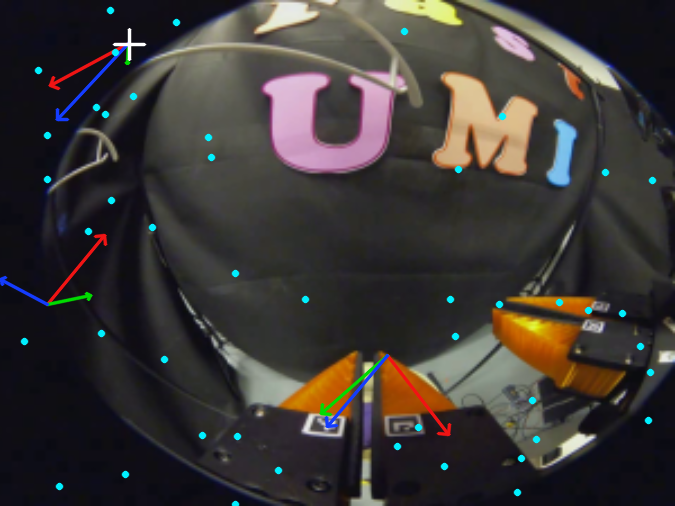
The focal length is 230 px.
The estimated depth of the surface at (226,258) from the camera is 51.4 cm.
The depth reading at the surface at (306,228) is 51.6 cm.
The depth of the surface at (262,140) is 40.5 cm.
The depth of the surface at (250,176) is 44.0 cm.
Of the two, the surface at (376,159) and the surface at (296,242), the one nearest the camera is the surface at (376,159).
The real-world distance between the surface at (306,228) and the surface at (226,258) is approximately 22.3 cm.
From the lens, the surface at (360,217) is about 51.1 cm away.
